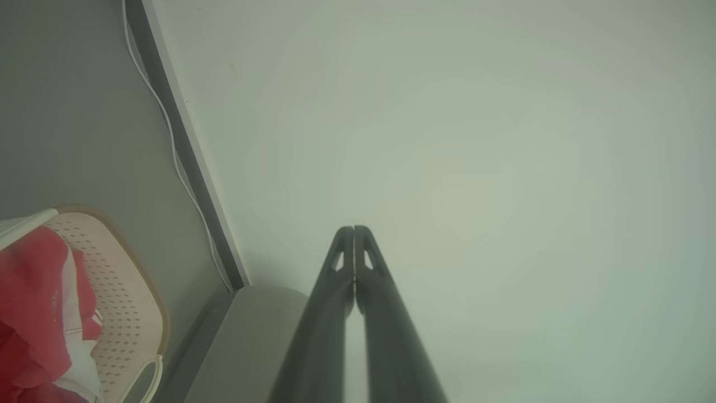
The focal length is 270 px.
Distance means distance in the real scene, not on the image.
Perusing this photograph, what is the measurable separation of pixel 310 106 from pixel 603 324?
1292mm

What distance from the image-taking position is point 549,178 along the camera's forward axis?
0.733 metres

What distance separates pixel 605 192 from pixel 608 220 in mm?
97

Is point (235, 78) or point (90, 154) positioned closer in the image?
point (90, 154)

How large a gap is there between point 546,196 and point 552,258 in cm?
23.7

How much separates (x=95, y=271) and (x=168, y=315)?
0.425 ft

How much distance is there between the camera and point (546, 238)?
2.705ft

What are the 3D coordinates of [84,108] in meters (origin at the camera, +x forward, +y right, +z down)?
(0.470, -0.509, -0.192)

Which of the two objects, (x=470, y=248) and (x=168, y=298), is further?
(x=470, y=248)

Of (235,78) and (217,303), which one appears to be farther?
(217,303)

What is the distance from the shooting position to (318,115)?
0.673m

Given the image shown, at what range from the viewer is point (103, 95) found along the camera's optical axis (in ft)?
1.665

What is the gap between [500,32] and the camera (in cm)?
57.4

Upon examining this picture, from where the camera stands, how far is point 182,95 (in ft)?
2.139

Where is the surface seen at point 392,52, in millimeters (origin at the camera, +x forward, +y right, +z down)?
(599, 70, -355)

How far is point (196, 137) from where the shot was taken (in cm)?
70.5

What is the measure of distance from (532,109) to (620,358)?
1.194 meters

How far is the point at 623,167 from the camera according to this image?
0.708 metres

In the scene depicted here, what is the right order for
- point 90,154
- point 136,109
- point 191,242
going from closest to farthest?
point 90,154 < point 136,109 < point 191,242

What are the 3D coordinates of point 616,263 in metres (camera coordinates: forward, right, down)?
(0.852, 0.824, 0.166)

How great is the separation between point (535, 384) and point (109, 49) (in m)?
1.841

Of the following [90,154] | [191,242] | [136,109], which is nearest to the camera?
[90,154]

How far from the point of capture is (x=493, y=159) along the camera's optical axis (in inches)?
28.13
